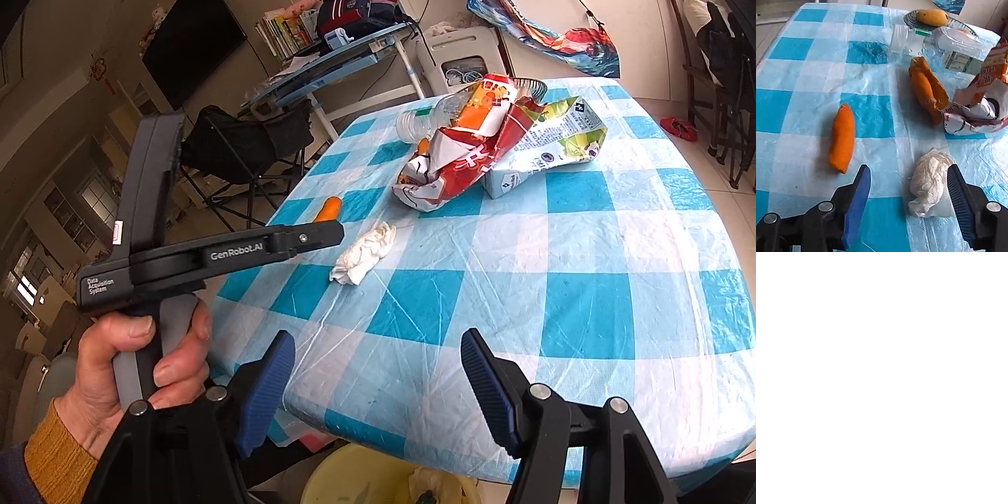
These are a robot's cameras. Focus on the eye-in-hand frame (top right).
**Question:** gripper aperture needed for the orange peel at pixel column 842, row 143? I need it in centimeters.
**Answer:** 2.0

